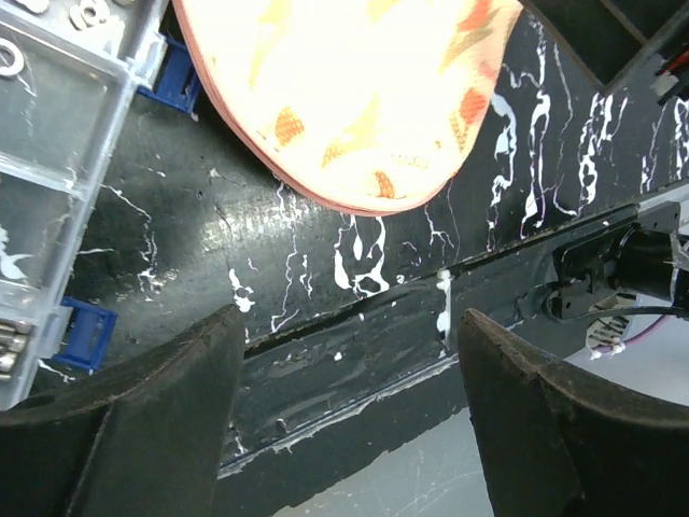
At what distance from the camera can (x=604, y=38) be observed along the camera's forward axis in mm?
195

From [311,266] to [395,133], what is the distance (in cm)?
9.3

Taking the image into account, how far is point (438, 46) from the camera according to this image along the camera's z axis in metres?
0.24

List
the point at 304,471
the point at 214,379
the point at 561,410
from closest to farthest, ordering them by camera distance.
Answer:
the point at 561,410
the point at 214,379
the point at 304,471

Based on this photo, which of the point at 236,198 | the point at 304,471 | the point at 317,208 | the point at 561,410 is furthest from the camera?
the point at 304,471

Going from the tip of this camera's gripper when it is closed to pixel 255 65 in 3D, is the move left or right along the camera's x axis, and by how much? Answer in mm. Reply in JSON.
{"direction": "left", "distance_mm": 38}

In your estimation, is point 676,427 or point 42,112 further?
point 42,112

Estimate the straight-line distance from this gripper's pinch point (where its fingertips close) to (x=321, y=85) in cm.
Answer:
11.9

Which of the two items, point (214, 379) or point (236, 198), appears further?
point (236, 198)

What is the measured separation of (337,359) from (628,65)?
22.5 centimetres

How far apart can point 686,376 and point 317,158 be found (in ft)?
2.13

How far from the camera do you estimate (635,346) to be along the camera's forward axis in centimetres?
51.2

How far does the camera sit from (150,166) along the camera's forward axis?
0.22m

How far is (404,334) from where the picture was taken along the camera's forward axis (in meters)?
0.33

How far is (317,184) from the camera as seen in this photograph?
212 mm

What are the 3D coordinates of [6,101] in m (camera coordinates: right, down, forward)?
(-0.137, -0.064, 0.191)

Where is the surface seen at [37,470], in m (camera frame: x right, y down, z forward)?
(-0.037, 0.025, 0.056)

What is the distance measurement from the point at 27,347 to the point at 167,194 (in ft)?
0.29

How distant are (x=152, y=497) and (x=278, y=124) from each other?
154mm

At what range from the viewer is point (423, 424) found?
360mm

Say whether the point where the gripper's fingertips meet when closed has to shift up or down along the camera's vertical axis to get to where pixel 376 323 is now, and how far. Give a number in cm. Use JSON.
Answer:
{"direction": "down", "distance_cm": 2.5}

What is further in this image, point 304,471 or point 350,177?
point 304,471

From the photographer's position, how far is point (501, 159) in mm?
342

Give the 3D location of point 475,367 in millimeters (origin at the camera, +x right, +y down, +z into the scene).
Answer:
(37, 31, 130)

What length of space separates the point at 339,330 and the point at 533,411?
0.22 meters

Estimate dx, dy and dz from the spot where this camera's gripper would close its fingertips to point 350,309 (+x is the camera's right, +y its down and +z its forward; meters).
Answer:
(0.003, 0.014, 0.155)

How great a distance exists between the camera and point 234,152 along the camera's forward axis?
24.3 centimetres
